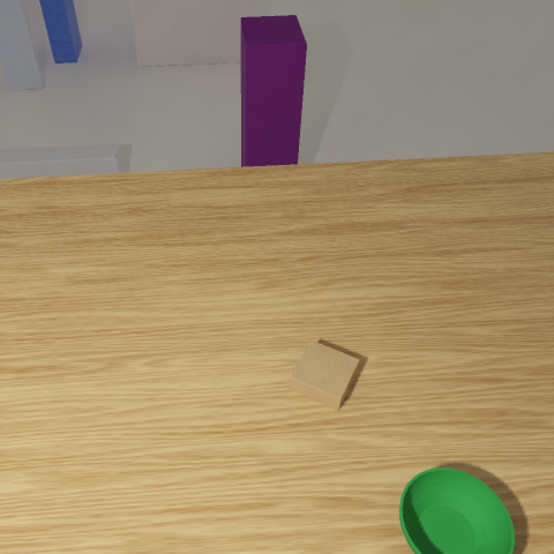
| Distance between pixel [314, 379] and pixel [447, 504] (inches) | 8 in |
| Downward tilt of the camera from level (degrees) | 45 deg |
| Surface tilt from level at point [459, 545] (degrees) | 0 deg |
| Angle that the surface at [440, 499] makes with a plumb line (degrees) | 51 deg |
